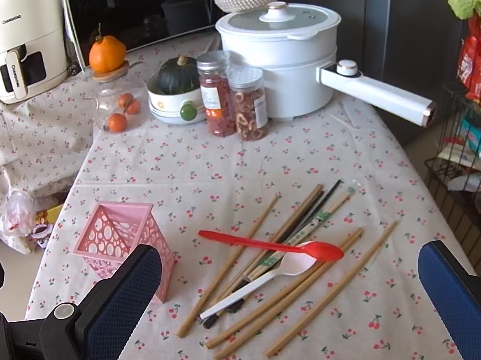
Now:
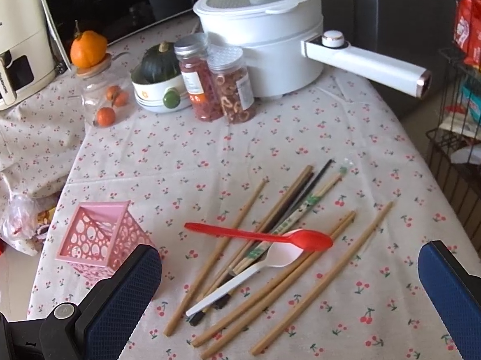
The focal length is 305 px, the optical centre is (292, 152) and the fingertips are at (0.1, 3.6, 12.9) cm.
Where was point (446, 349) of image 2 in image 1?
[447, 352]
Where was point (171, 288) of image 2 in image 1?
[184, 291]
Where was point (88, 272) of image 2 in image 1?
[104, 269]
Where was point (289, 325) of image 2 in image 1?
[301, 330]
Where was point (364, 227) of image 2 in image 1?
[371, 242]
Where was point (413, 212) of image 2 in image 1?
[415, 231]
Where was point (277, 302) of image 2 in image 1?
[289, 308]
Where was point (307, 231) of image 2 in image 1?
[319, 243]
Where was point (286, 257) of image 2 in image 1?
[298, 266]
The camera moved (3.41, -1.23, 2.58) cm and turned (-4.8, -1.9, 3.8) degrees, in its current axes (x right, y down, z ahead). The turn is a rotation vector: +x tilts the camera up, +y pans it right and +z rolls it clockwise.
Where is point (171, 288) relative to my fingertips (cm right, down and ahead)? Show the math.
Same point in image 1: (184, 291)
Lens distortion: too large to triangulate
Estimated depth ≈ 30.7 cm
Right of the camera ≈ -13.9 cm
Down from the camera ≈ 15.7 cm
From the fingertips = (right, down, depth) - fingertips = (-13.9, 15.7, 30.7) - (0.1, 3.6, 12.9) = (-14.0, 12.1, 17.8) cm
If I closed now, would that point be between the fingertips? no
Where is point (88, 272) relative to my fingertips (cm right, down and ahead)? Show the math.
Same point in image 1: (104, 269)
Lens distortion: too large to triangulate
Estimated depth ≈ 24.8 cm
Right of the camera ≈ -21.3 cm
Down from the camera ≈ 12.5 cm
From the fingertips = (right, down, depth) - fingertips = (-21.3, 12.5, 24.8) - (0.1, 3.6, 12.9) = (-21.4, 8.9, 11.9) cm
If I closed now, would that point be between the fingertips? no
